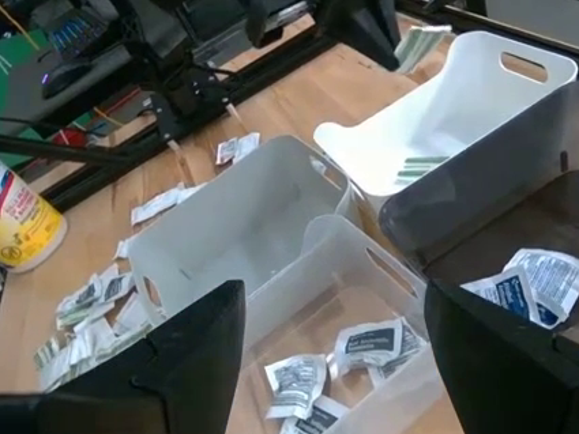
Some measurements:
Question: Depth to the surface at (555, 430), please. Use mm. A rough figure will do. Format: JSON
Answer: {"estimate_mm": 60}

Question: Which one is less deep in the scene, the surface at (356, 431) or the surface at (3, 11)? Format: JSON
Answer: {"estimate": "surface at (356, 431)"}

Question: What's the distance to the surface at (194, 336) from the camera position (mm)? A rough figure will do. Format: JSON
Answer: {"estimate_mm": 74}

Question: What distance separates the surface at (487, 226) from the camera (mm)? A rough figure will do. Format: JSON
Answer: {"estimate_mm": 360}

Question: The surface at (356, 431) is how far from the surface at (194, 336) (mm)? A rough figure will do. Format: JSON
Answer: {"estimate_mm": 208}

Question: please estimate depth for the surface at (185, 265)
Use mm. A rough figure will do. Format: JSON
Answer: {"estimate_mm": 462}

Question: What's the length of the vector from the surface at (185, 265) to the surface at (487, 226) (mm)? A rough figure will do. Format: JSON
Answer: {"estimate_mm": 292}

